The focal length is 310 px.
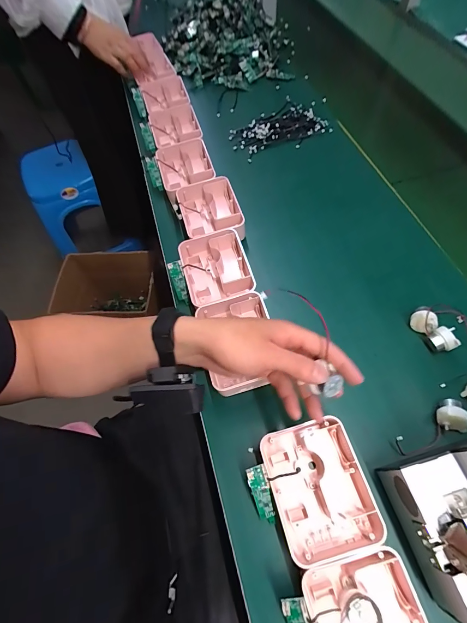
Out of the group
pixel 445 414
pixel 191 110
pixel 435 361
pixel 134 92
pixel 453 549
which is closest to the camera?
pixel 453 549

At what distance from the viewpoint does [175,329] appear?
302mm

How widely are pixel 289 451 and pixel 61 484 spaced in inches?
9.74

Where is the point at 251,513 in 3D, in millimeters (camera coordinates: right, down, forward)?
(22, 245, 378)

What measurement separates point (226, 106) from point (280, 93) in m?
0.13

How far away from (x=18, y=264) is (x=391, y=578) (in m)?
1.92

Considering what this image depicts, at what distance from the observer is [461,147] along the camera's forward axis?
0.69 meters

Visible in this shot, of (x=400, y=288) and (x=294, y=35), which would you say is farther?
(x=294, y=35)

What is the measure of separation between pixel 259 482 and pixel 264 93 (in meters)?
0.82

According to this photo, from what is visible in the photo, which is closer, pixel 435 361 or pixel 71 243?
pixel 435 361

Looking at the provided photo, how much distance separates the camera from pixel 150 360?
0.32 metres

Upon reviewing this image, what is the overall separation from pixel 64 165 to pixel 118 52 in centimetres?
46.7

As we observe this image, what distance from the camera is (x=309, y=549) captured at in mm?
335

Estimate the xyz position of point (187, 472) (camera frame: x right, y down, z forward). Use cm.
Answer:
(-7.2, 25.2, 48.8)

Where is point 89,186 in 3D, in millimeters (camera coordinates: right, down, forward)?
(-521, -453, 1127)

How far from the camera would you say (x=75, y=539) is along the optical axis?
0.30m

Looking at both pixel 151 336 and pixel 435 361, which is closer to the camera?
pixel 151 336

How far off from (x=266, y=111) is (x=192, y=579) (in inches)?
34.55

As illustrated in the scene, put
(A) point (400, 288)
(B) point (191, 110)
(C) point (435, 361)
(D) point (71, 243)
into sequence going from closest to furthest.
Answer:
(C) point (435, 361), (A) point (400, 288), (B) point (191, 110), (D) point (71, 243)

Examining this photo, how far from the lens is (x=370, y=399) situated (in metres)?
0.46

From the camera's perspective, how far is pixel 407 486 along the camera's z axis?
298 millimetres

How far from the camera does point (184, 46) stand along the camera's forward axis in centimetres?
80.3

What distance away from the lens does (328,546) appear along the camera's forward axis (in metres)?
0.34
